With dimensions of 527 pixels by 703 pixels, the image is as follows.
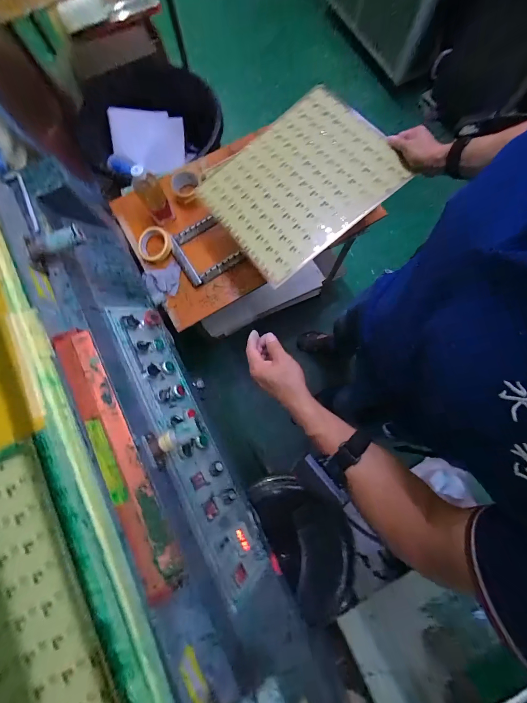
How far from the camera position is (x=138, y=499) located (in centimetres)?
42.4

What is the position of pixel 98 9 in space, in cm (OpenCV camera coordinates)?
(-83.7, -174.6, 131.9)

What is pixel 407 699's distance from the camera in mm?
706

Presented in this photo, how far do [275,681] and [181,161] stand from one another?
1.68 metres

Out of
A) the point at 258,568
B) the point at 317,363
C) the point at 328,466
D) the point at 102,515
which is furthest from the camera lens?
the point at 317,363

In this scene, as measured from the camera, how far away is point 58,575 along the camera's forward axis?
1.325 ft

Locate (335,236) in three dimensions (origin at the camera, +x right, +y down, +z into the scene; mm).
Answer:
(154, -247, 577)

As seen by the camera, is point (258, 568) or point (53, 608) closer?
point (53, 608)

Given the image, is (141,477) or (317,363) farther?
(317,363)

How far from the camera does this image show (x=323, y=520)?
2.315ft

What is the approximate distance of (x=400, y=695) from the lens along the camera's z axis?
2.324 feet

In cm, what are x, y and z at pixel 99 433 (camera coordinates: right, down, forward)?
(-23.5, 11.3, 43.3)

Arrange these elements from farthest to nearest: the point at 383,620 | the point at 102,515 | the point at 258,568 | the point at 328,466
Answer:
1. the point at 383,620
2. the point at 258,568
3. the point at 102,515
4. the point at 328,466

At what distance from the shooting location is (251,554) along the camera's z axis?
23.74 inches

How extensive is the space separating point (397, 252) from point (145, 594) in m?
1.54

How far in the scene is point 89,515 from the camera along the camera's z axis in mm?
414

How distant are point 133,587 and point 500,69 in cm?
239.8

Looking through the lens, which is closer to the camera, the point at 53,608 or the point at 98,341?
the point at 53,608

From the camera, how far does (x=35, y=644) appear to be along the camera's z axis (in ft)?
1.29

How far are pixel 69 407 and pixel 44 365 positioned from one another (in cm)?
7.4

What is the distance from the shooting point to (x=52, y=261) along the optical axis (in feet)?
1.75

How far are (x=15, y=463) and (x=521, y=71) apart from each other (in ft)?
7.97

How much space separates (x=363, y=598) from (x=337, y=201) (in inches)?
36.79
